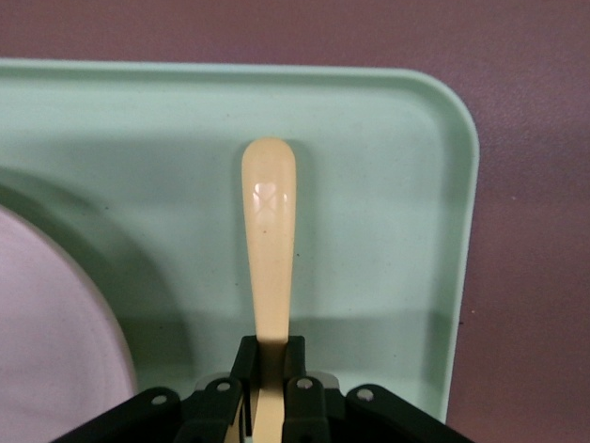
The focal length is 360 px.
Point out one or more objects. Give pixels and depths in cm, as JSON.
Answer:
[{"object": "fork", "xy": [269, 245], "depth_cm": 13.9}]

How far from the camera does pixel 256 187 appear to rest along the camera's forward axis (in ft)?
0.448

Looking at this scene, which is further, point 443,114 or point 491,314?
point 491,314

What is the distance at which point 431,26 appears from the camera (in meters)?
0.146

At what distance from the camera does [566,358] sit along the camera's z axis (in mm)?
172

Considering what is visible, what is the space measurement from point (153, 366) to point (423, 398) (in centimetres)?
13.0

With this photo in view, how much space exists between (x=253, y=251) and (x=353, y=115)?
0.227ft

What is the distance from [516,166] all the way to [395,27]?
78mm

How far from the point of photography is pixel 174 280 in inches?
6.48

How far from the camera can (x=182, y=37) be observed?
148 millimetres

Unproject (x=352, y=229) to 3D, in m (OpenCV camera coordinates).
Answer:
(0.025, 0.003, 0.159)

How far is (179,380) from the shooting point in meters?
0.174

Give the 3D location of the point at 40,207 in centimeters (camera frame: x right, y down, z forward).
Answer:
(-11.2, -0.6, 15.9)

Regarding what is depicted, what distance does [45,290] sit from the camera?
0.162 meters

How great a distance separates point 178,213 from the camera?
0.159 m

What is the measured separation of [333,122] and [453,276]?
8.4 centimetres

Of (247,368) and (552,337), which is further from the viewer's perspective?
(552,337)
